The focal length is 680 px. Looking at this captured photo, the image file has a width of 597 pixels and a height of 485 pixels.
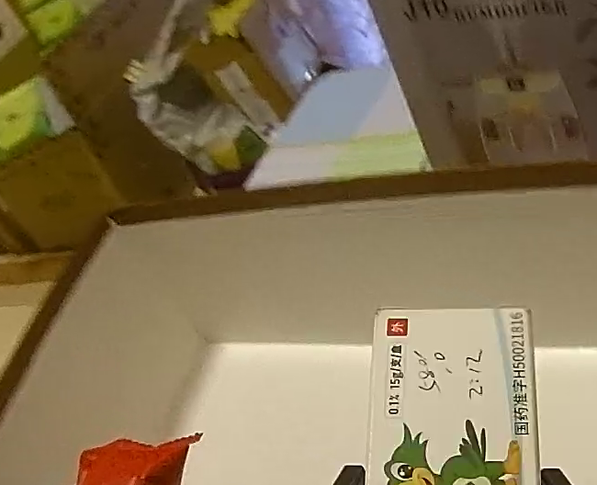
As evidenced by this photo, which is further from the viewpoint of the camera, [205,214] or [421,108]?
[421,108]

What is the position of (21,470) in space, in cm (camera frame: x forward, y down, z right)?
(30.2, 10.4, -13.9)

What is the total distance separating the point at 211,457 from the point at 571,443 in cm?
19.5

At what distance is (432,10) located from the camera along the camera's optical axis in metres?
0.324

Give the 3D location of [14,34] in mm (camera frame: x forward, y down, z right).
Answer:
(1320, -440, -613)

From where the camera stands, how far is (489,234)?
27.4 cm

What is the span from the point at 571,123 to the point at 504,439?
253 millimetres

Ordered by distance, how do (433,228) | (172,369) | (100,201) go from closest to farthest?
(433,228) < (172,369) < (100,201)

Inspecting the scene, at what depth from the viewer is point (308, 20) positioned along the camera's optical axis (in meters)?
1.576

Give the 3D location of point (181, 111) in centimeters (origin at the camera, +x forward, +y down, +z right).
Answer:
(107.4, -20.7, -19.0)

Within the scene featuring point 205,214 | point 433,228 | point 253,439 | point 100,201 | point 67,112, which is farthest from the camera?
point 100,201

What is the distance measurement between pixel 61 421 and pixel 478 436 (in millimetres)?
261

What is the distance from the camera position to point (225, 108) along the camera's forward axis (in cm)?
105.8

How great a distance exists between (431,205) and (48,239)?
1.087 m

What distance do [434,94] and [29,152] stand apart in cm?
85.1

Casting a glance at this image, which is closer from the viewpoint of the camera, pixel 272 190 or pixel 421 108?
pixel 272 190

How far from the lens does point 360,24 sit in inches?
60.40

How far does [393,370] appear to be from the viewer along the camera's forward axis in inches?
5.53

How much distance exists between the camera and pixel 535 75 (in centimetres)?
32.3

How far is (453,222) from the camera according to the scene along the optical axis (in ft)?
0.909

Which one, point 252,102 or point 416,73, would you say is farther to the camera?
point 252,102

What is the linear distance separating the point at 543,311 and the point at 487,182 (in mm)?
79

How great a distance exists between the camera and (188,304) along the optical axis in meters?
0.400
